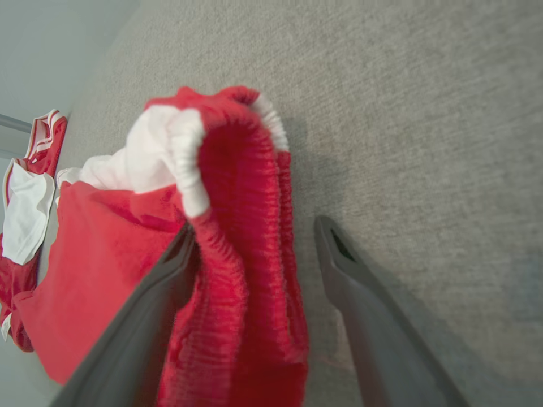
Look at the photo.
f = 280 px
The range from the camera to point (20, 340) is 300 mm.
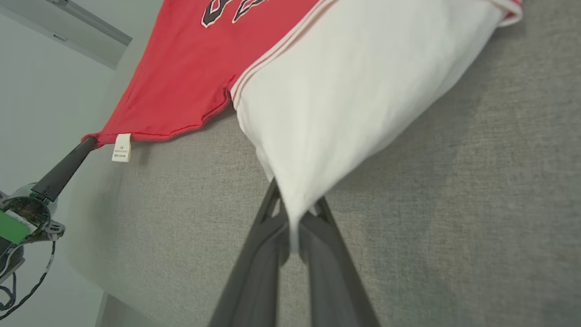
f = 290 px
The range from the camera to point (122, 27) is 913 mm.
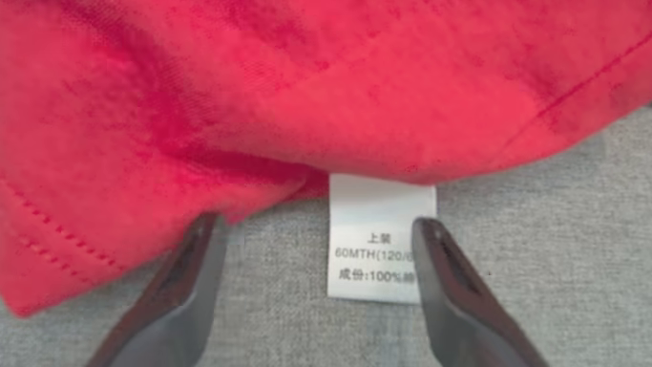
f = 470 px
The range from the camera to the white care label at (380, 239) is 111 mm.
